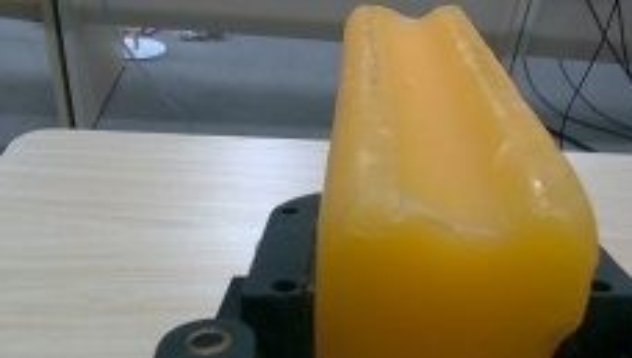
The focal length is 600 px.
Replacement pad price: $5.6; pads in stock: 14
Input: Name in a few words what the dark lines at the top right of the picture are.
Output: Black cables
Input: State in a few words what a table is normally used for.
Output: Putting things on
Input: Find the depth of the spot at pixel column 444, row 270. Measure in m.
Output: The camera is 0.06 m from the spot at pixel column 444, row 270.
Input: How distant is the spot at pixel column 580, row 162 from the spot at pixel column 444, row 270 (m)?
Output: They're about 0.45 m apart.
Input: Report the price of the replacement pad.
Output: The replacement pad costs $5.6.
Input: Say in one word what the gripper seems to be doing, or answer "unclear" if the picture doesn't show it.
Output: Unclear
